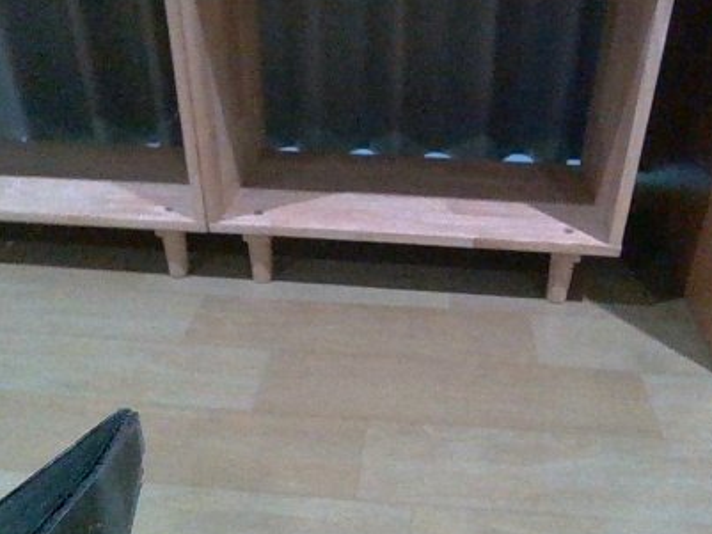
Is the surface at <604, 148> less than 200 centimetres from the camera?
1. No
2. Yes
2. Yes

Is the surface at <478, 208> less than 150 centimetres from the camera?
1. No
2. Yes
2. Yes

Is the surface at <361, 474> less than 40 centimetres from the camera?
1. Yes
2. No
2. No

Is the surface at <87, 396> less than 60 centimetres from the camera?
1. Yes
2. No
2. No

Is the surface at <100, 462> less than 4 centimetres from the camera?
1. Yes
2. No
2. No

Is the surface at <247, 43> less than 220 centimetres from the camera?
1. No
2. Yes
2. Yes

